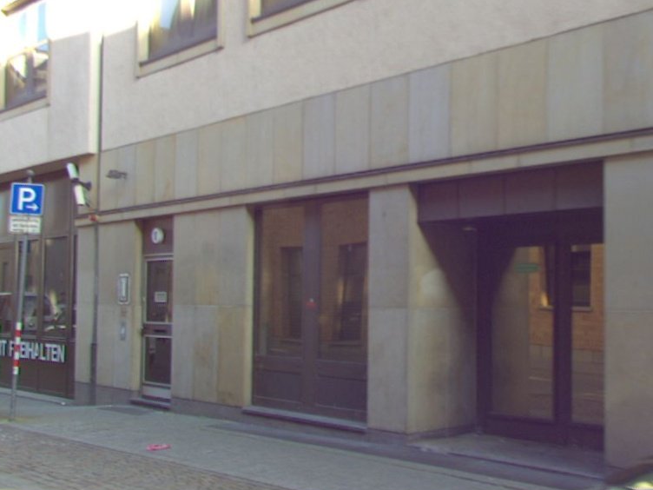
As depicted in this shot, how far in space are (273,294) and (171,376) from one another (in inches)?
84.5

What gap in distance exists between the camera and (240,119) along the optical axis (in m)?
11.4

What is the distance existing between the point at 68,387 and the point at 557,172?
442 inches

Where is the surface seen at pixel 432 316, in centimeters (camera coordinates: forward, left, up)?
(917, -115, -74)

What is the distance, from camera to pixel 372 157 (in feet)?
31.0

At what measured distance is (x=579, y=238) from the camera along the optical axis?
341 inches

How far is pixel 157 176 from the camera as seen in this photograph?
13163 millimetres

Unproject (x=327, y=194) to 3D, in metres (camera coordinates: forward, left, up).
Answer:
(9.98, -0.04, 0.56)

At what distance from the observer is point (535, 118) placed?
7708 millimetres

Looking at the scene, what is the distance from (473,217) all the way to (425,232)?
0.82m

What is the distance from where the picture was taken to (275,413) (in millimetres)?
10776

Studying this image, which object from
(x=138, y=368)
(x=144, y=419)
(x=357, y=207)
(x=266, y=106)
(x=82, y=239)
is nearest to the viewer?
(x=357, y=207)

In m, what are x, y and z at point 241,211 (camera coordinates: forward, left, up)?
(11.39, 1.06, 0.41)

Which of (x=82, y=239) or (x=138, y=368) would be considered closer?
(x=138, y=368)

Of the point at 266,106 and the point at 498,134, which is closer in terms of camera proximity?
the point at 498,134

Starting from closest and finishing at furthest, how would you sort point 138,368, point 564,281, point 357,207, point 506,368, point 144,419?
point 564,281 → point 506,368 → point 357,207 → point 144,419 → point 138,368

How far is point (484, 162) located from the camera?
26.7 feet

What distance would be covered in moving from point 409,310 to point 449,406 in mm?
1157

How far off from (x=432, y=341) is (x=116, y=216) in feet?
21.9

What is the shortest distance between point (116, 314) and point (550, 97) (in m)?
8.55

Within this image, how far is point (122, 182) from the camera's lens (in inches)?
550

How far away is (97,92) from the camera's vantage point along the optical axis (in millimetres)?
14993

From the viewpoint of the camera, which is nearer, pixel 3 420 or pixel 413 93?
pixel 413 93
